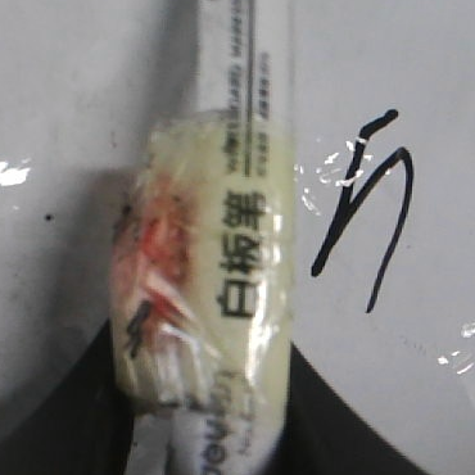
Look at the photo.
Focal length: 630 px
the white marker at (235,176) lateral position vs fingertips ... 0.6 cm right
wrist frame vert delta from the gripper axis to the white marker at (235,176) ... 4.6 cm up
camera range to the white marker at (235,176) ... 7.8 cm
